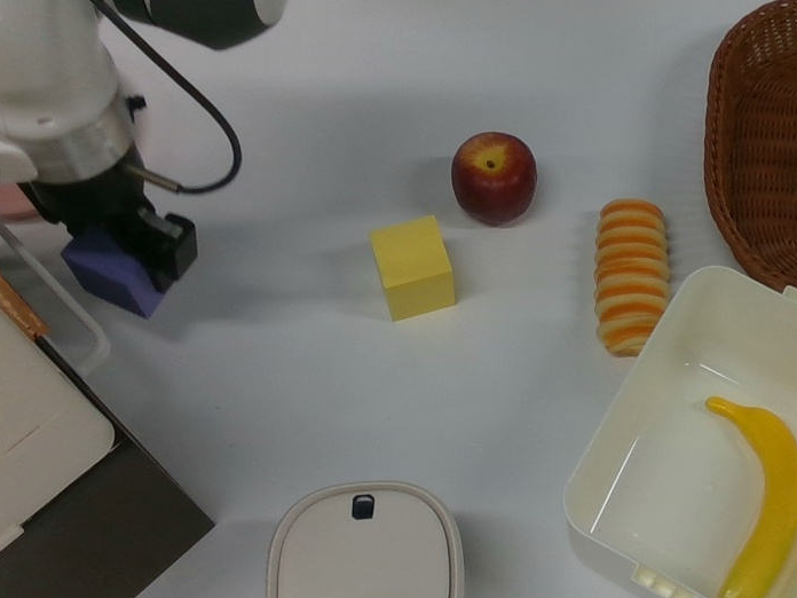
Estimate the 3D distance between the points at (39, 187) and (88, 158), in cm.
5.8
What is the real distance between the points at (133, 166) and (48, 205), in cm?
6.3
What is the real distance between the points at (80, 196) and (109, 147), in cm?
5.1
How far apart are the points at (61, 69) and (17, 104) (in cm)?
3.7
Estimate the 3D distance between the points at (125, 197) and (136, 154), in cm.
3.1
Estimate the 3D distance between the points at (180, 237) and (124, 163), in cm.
7.1
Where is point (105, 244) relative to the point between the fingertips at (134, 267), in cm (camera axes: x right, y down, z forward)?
-2.4, -1.9, 0.1
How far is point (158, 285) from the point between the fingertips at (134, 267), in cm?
3.7
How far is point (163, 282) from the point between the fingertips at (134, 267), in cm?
3.8
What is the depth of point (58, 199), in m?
0.685
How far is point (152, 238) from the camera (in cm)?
77.4
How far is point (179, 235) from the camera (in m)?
0.739
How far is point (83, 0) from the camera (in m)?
0.572
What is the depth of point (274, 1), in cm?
61.7
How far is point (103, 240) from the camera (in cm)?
82.7
